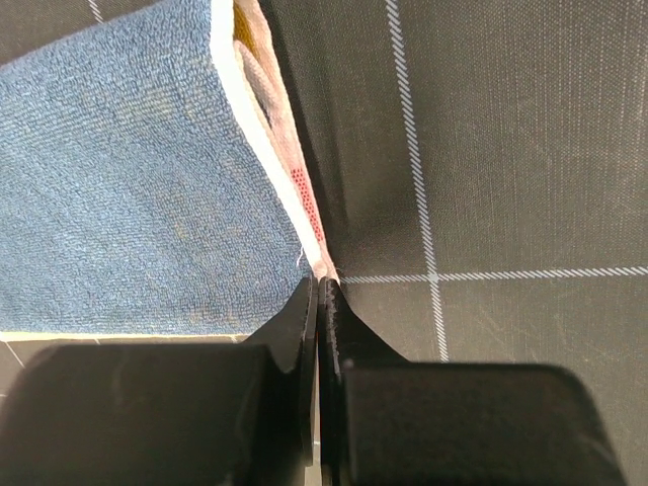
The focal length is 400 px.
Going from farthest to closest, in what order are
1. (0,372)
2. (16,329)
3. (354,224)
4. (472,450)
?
(0,372) > (16,329) > (354,224) > (472,450)

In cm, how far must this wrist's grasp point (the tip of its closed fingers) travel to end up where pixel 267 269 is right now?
2.2

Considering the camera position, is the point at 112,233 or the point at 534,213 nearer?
the point at 534,213

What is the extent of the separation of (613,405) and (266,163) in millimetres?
156

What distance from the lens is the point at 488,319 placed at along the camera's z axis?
0.149 m

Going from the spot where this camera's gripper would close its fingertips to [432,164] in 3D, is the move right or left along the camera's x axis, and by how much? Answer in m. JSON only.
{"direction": "right", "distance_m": 0.038}

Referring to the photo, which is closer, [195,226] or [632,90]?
[632,90]

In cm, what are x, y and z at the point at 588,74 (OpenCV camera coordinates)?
(7.0, -4.5, 10.4)

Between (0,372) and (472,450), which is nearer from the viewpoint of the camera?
(472,450)

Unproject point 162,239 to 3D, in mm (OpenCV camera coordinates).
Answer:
(-67, -1, 162)

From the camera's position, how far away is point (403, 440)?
0.098 ft

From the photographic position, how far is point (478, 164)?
0.124 metres

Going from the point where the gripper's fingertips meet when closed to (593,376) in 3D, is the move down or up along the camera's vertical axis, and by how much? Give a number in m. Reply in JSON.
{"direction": "down", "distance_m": 0.032}

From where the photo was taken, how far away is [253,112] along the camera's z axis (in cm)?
11.5

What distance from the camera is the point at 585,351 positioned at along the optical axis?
0.142m

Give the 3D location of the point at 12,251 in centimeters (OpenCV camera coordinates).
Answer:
(-15.5, 0.4, 19.4)

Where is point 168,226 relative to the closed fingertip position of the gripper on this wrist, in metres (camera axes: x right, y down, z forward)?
(-0.060, -0.024, 0.009)

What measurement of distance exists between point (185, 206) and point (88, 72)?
0.053 meters

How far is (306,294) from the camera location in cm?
12.6

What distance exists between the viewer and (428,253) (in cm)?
14.5

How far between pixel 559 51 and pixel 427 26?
35 mm

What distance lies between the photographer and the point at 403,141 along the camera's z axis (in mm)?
129

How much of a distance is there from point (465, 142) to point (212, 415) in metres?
0.114

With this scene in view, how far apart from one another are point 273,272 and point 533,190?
95 millimetres

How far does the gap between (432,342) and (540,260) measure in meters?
0.054

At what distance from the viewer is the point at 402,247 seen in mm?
147

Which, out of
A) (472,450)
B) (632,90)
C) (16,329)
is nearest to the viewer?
(472,450)
